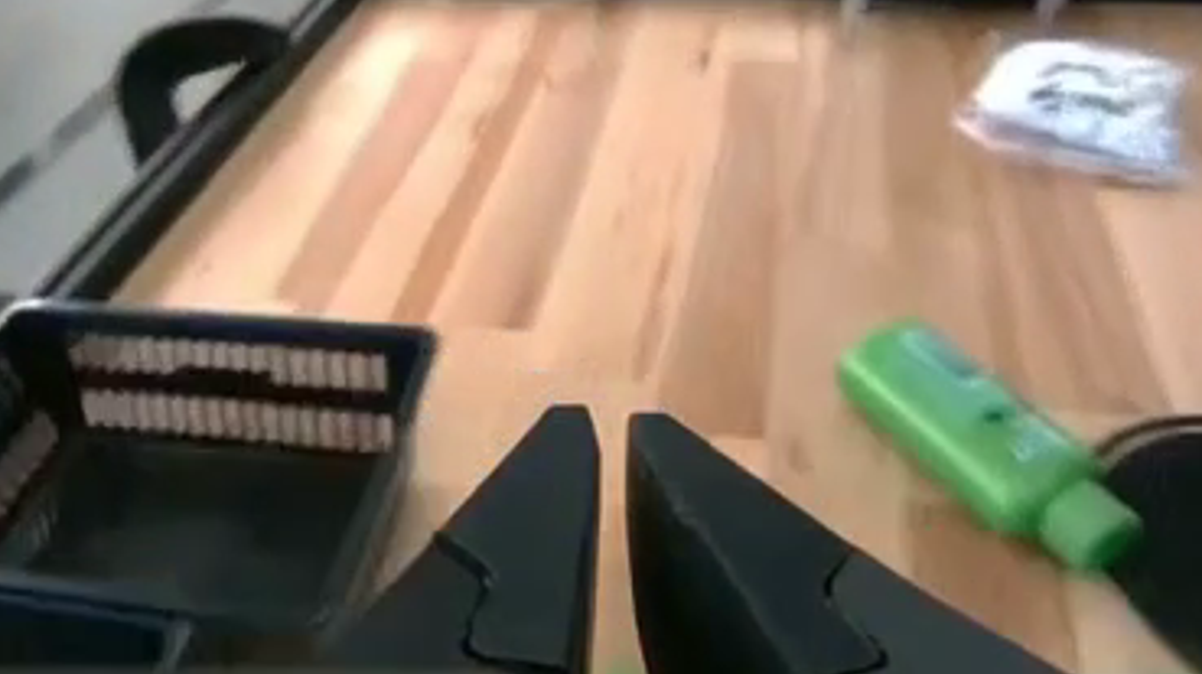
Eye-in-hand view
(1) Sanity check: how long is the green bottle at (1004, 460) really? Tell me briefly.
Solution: close to 101 millimeters
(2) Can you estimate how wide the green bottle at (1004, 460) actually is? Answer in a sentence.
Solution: It's about 35 millimeters across.
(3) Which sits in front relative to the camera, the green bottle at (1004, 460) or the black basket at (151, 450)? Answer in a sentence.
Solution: The green bottle is closer to the camera.
